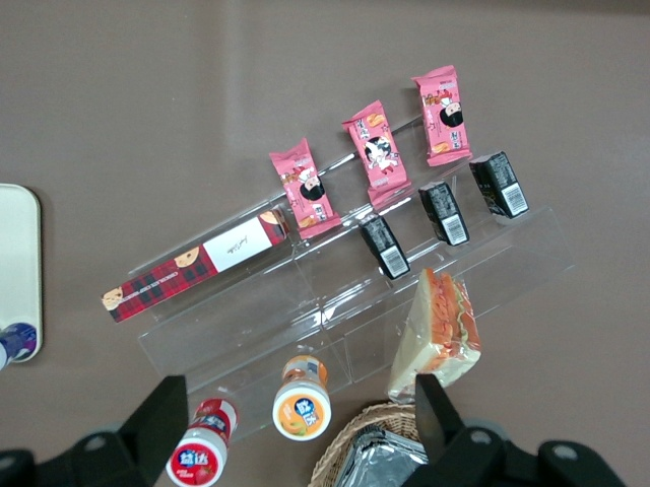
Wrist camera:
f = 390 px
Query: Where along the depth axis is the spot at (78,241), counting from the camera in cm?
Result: 57.5 cm
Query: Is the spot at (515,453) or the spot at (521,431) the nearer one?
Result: The spot at (515,453)
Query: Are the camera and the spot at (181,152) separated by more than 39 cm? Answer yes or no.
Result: Yes
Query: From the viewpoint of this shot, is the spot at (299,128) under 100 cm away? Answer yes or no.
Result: Yes
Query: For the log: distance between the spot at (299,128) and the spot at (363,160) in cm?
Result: 11.9 cm
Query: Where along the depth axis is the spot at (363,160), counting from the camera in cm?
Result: 50.5 cm
